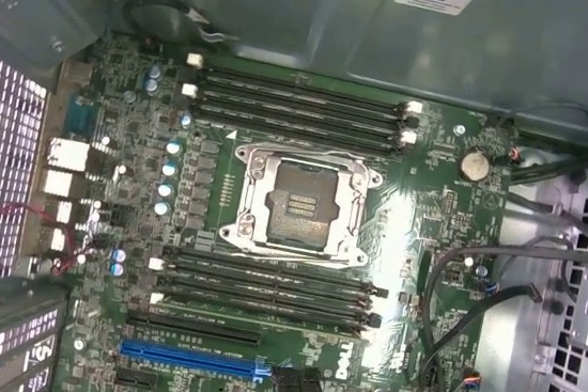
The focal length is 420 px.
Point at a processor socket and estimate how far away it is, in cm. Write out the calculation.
Location: (300, 212)
Edges: (294, 260), (308, 152)
Size in pixels = sqrt((308 - 294)^2 + (260 - 152)^2) = 109 px
Physical size: about 7.5 cm
Depth = focal length * physical size / size in pixels = 420 * 7.5 / 109 = 28.9 cm
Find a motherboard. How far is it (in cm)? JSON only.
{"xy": [262, 212], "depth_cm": 28.3}
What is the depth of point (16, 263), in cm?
25.0
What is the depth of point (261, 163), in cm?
28.6
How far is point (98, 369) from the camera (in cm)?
28.6
